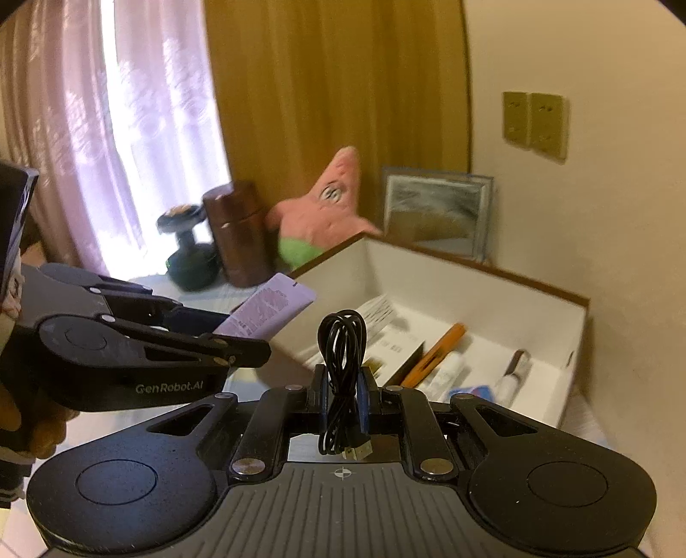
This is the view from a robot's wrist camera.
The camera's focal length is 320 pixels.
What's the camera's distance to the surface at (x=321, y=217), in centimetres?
roughly 53.4 cm

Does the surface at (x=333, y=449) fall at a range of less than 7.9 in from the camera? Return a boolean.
true

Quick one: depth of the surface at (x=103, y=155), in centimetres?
roughly 120.0 cm

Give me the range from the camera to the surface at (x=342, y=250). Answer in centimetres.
roughly 45.9 cm

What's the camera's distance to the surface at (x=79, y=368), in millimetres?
roughly 73 mm

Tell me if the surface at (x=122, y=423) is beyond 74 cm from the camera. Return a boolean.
false

